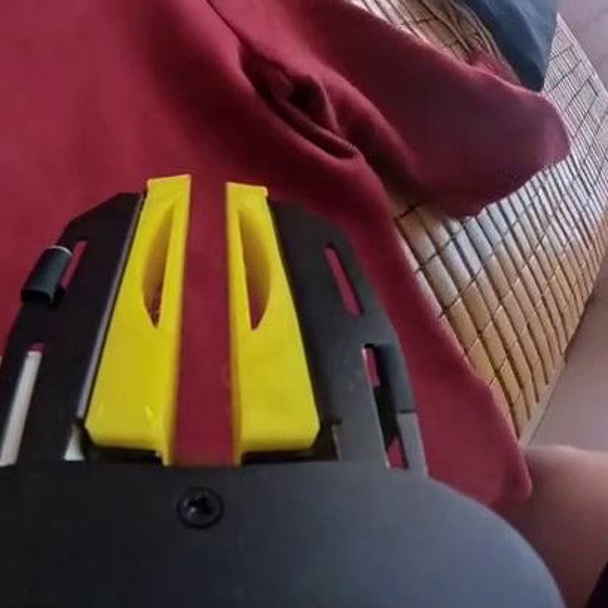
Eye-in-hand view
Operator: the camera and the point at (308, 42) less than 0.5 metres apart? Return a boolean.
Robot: true
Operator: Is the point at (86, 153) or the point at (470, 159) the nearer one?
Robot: point at (86, 153)
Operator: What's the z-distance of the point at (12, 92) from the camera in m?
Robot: 0.218
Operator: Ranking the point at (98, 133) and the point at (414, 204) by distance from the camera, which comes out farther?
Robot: point at (414, 204)
